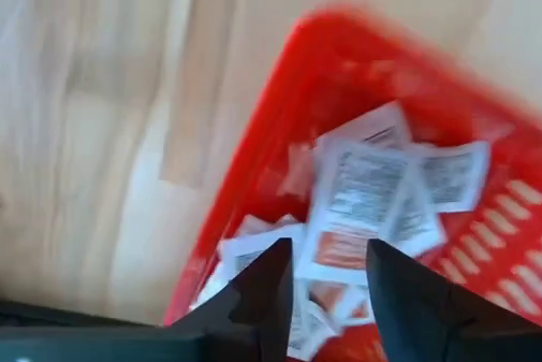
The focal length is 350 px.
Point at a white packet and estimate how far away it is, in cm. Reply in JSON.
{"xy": [454, 165], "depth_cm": 12.0}
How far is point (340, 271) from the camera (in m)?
0.13
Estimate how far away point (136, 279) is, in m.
0.15
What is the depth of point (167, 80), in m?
0.11
